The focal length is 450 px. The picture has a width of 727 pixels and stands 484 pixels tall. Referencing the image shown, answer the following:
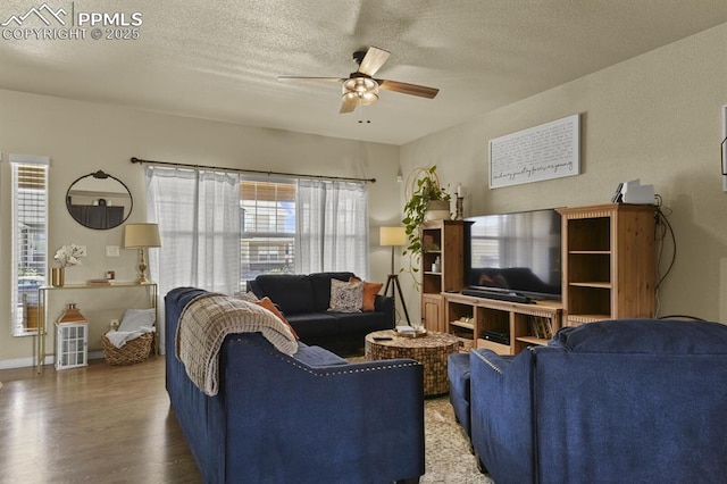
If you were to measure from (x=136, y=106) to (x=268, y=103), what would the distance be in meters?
1.49

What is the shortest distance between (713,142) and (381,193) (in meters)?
4.15

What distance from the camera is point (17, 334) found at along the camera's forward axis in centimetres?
453

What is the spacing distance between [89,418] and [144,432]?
542mm

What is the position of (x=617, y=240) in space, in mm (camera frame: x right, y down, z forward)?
(1872, -13, 3328)

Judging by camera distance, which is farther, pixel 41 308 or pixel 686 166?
pixel 41 308

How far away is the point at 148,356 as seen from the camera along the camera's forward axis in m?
4.82

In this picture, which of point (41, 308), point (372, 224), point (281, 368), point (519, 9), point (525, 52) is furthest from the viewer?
point (372, 224)

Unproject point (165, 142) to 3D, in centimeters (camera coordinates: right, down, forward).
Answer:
(-231, -116, 526)

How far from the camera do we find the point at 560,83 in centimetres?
429

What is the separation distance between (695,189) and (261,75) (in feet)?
11.8

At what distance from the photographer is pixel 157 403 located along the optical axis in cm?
345

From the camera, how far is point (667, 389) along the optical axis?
157 cm

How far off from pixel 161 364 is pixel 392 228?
3.22 meters

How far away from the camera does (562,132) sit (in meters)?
4.31

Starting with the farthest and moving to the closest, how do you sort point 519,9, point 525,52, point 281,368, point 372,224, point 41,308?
point 372,224
point 41,308
point 525,52
point 519,9
point 281,368

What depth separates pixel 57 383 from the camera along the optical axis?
396 centimetres

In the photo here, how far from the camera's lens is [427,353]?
345cm

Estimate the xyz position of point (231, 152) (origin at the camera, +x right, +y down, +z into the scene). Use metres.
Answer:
(-1.65, -1.11, 5.64)

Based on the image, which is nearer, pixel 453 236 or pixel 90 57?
pixel 90 57

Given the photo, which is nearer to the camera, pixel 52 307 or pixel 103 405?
pixel 103 405

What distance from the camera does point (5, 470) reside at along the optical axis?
2.39 m

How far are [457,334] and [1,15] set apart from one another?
4875mm
